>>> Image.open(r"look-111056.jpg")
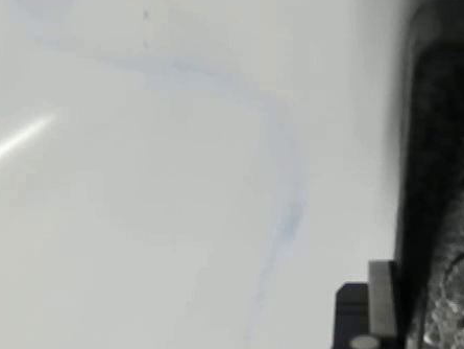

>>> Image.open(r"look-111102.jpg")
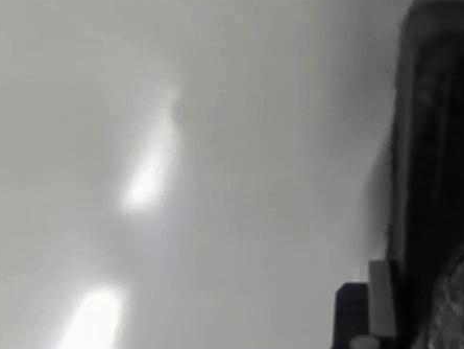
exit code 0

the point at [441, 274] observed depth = 0.135 m.
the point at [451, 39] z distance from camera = 0.122 m.
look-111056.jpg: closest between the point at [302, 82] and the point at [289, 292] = The point at [302, 82].
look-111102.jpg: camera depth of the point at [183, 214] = 0.173 m.
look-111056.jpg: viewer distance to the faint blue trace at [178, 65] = 0.177 m.
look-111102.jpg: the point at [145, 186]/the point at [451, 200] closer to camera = The point at [451, 200].
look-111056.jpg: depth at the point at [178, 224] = 0.203 m.
